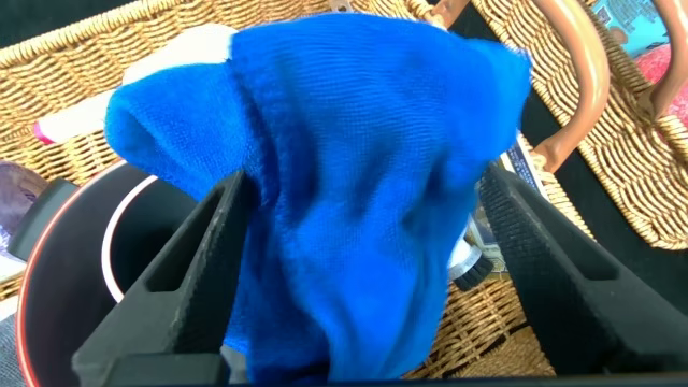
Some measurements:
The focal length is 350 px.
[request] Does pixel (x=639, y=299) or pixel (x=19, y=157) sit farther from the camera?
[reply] Pixel (x=19, y=157).
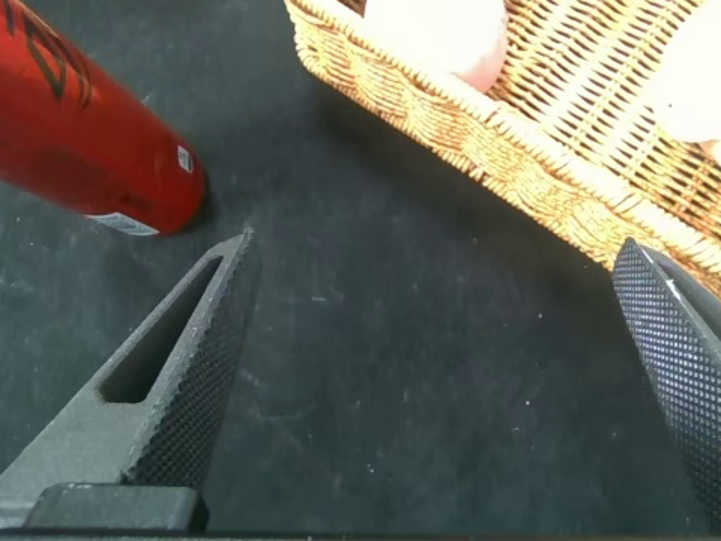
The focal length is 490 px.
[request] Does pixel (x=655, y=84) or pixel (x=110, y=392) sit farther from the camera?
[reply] Pixel (x=655, y=84).
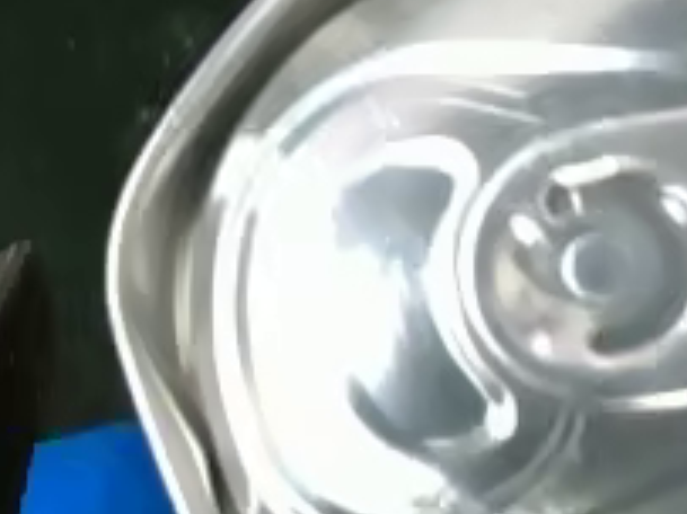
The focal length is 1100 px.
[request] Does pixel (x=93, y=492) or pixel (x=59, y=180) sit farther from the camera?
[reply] Pixel (x=59, y=180).
